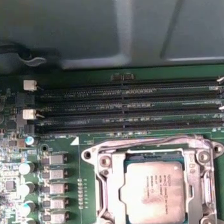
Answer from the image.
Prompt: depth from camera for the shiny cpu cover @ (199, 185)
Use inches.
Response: 6.7 inches

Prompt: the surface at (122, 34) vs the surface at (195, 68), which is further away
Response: The surface at (195, 68)

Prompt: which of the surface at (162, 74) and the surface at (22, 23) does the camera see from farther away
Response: The surface at (162, 74)

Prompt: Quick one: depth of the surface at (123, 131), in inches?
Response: 7.3 inches

